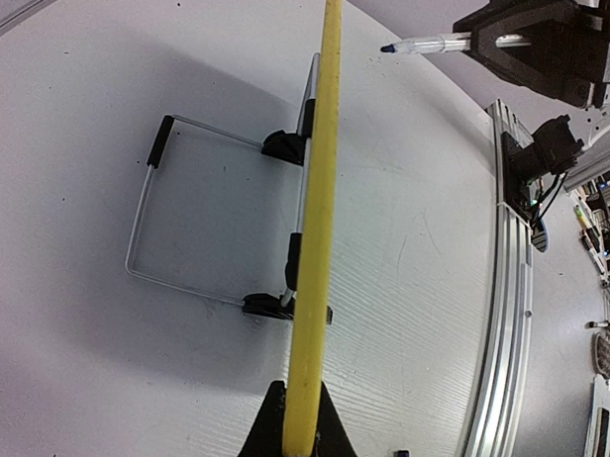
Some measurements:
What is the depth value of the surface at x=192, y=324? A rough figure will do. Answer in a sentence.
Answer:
From where the picture was taken, the surface at x=192, y=324 is about 24 centimetres away.
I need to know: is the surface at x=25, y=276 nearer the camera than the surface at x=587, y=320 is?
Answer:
Yes.
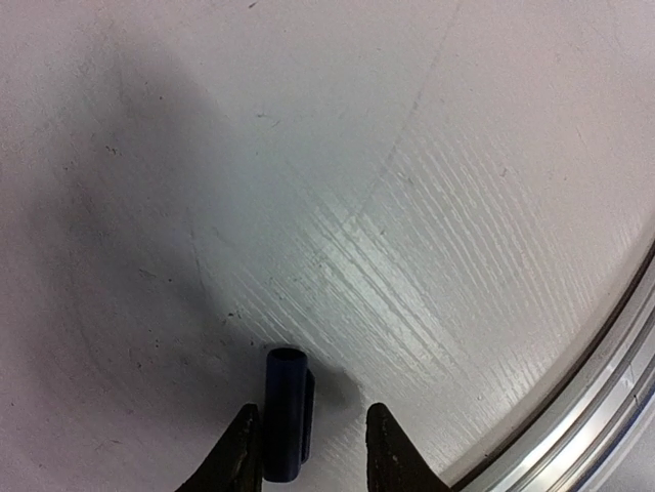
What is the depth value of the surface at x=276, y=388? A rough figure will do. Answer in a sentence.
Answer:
From where the picture was taken, the surface at x=276, y=388 is about 9 centimetres away.
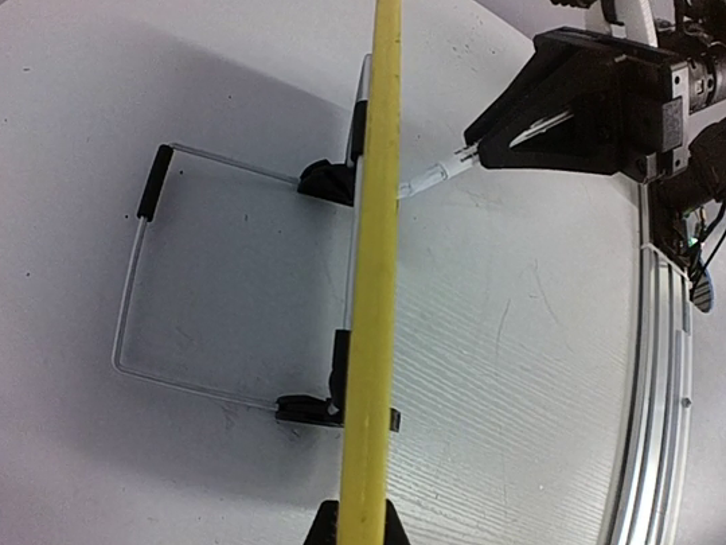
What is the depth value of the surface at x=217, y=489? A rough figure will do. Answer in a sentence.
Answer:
From where the picture was taken, the surface at x=217, y=489 is about 23 centimetres away.
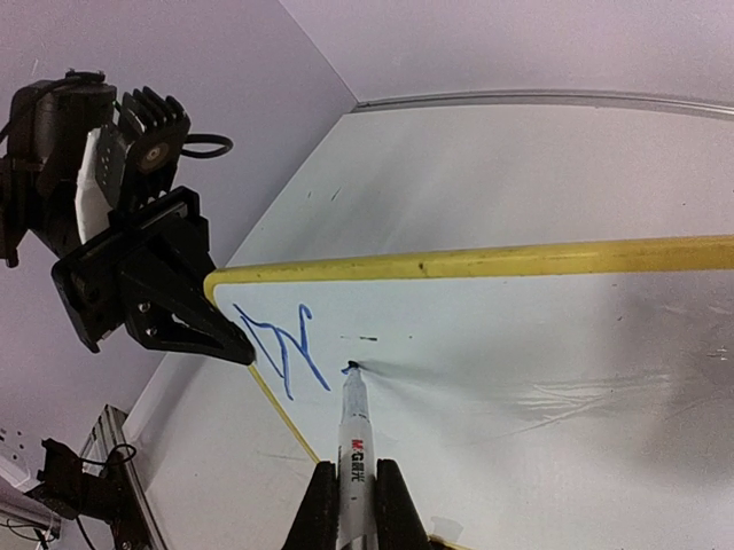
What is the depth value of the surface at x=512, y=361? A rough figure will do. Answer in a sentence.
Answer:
From where the picture was taken, the surface at x=512, y=361 is about 10 centimetres away.
